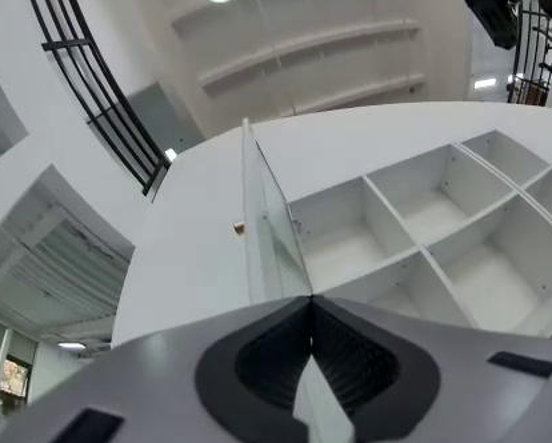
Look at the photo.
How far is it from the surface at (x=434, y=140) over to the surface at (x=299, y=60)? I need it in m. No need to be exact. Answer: 3.75 m
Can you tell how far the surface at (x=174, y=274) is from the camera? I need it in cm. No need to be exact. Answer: 100 cm
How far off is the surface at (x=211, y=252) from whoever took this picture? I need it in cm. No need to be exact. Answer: 98 cm
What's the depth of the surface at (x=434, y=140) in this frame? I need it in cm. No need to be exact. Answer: 92 cm
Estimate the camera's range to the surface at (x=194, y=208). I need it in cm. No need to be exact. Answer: 131 cm
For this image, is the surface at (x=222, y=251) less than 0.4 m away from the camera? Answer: Nope
